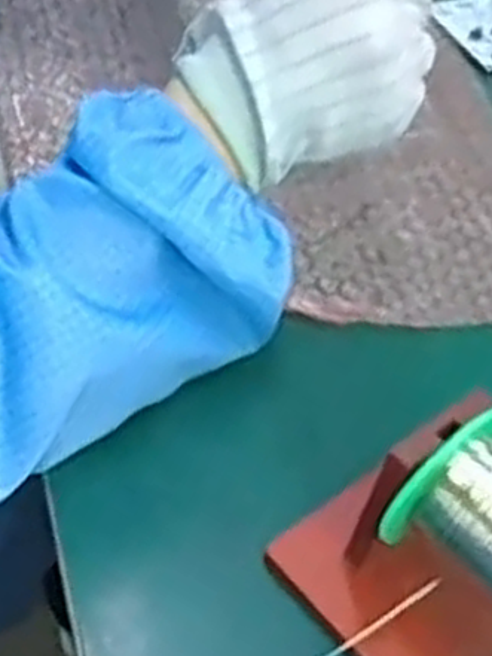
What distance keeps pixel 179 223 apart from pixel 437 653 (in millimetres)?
203

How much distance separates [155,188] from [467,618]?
0.216 meters

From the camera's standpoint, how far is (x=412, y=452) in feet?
1.307

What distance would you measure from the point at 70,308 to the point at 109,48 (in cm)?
28.7

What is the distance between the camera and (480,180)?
0.643 metres

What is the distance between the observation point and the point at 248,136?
1.612 ft

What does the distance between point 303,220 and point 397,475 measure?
227 millimetres

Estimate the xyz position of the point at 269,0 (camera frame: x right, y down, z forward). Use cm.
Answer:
(0.9, -14.1, 48.8)

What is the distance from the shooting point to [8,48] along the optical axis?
670 mm

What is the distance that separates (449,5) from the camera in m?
0.751

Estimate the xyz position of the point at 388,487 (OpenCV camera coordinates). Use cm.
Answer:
(5.2, 5.9, 40.2)

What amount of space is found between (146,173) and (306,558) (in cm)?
17.7

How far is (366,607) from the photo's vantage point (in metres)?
0.438

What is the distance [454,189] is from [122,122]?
0.766 feet

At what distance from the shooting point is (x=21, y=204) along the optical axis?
1.518 ft

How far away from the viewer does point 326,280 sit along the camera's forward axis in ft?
1.881

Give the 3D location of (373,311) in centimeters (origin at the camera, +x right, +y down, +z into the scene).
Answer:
(6.4, -0.7, 55.8)

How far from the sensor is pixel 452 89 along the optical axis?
693 mm
